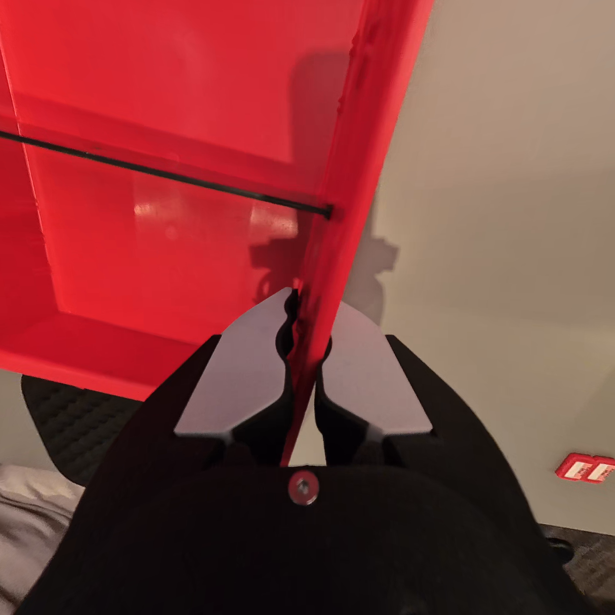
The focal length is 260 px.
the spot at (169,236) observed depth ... 17 centimeters
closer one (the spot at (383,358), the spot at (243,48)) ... the spot at (383,358)
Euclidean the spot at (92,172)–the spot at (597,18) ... 27 centimeters
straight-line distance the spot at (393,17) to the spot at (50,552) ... 62 centimeters
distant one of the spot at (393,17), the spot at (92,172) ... the spot at (92,172)
